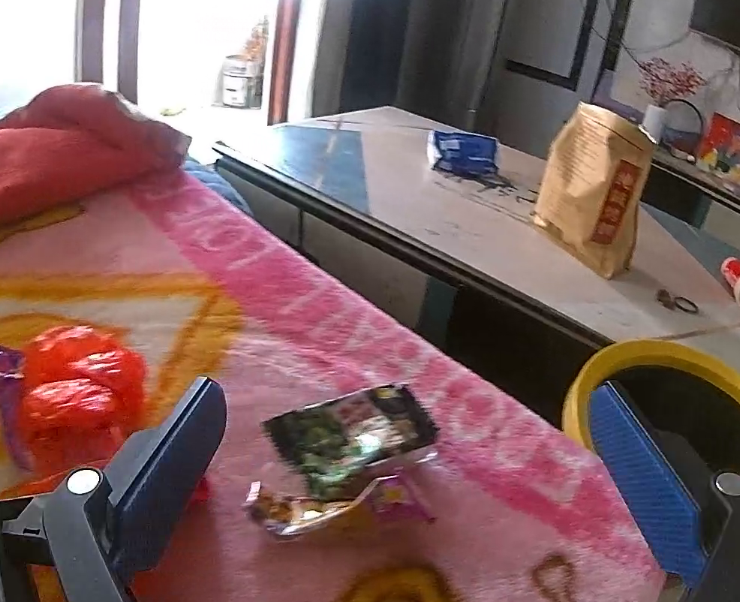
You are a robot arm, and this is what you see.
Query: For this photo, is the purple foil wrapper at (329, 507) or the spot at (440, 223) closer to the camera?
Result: The purple foil wrapper at (329, 507) is closer.
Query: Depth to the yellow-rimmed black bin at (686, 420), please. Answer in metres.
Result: Close to 0.415 metres.
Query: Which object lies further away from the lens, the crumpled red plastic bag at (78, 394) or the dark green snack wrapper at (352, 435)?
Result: The dark green snack wrapper.
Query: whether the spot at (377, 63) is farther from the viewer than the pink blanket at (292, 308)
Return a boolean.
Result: true
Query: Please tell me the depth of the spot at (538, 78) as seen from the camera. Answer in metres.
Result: That's 2.056 metres.
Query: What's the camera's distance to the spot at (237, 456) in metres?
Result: Maybe 0.220 metres.
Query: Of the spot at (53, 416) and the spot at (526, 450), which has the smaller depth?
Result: the spot at (53, 416)
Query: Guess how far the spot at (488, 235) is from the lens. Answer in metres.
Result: Depth: 0.756 metres.
